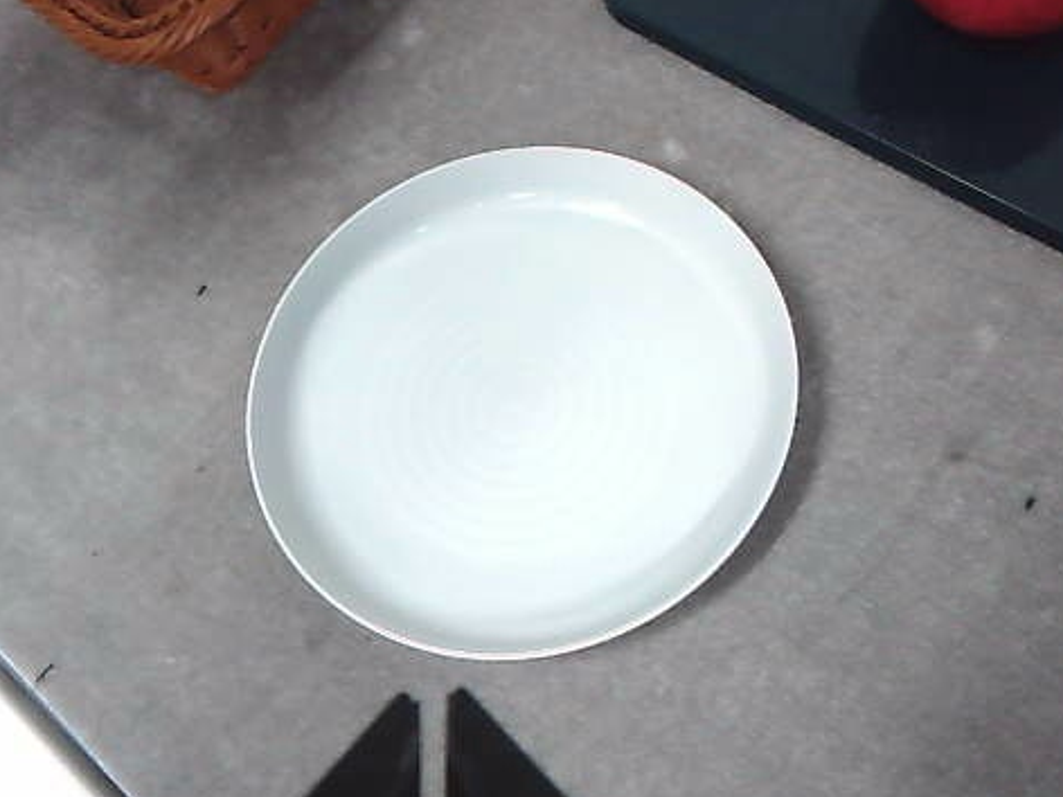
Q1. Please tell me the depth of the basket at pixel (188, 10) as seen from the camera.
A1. 0.381 m.

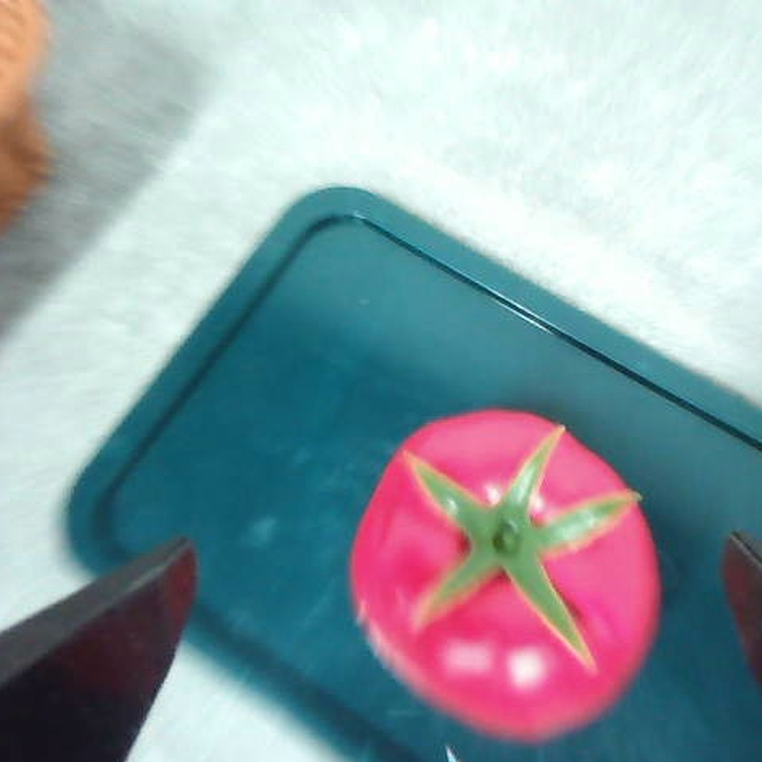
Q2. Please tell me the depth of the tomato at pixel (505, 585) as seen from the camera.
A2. 0.162 m.

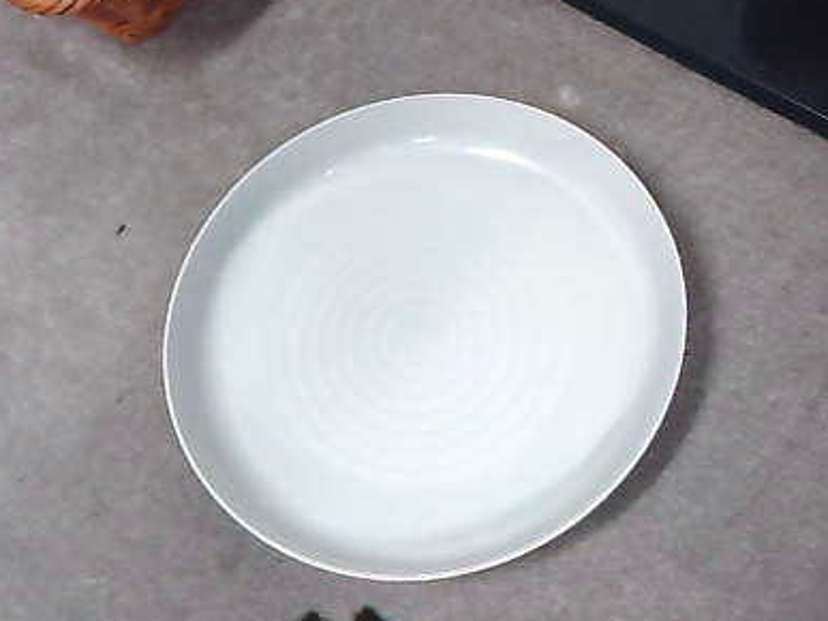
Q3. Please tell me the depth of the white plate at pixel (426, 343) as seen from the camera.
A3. 0.352 m.

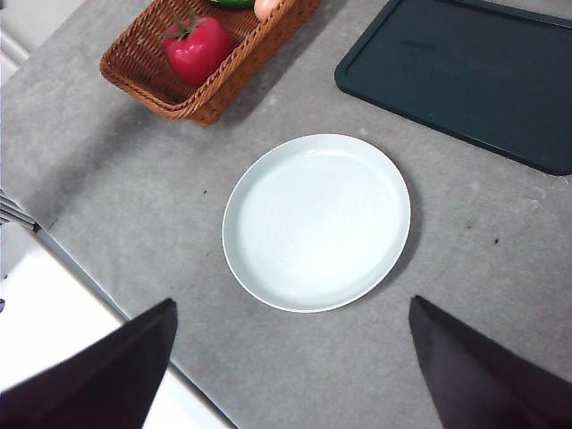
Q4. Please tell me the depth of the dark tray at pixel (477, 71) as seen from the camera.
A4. 0.413 m.

